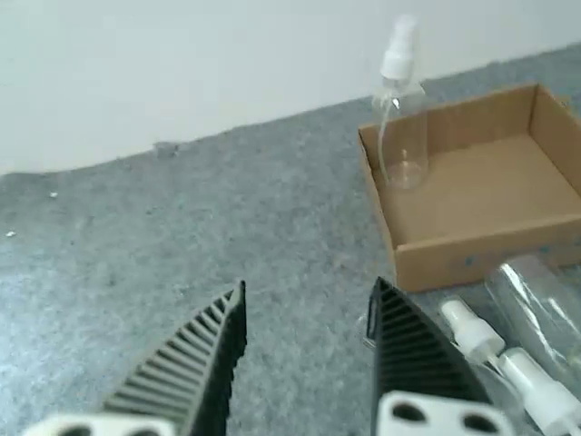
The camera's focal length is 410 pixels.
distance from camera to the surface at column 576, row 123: 0.31 m
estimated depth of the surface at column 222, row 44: 0.46 m
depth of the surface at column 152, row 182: 0.43 m
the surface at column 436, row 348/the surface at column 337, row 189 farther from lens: The surface at column 337, row 189
